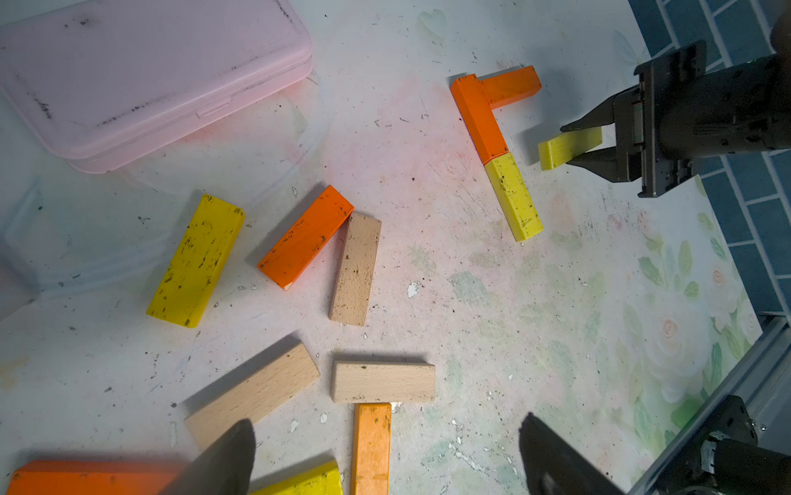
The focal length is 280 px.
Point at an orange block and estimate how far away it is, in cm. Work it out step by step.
Pixel: (319, 222)
Edges: (271, 278), (341, 194)
Size in pixels = √((341 − 271)² + (278 − 194)²) = 109 px
Physical size ≈ 8.5 cm
Depth = focal length × physical size / size in pixels = 280 × 8.5 / 109 = 21.8 cm
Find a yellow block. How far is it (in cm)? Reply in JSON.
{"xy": [179, 301], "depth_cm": 19.3}
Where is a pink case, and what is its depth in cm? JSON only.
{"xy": [119, 74], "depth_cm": 18.5}
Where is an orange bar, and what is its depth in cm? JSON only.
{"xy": [506, 88], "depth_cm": 31.4}
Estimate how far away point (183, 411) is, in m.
0.198
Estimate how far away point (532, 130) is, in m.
0.339
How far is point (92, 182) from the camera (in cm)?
19.8
